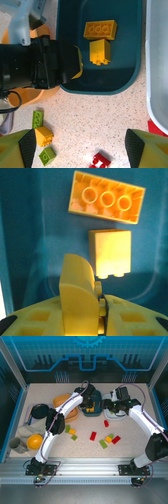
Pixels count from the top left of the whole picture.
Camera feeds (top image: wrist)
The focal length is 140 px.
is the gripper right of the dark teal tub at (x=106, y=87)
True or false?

false

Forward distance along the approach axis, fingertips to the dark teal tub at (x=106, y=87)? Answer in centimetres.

around 18.4 centimetres

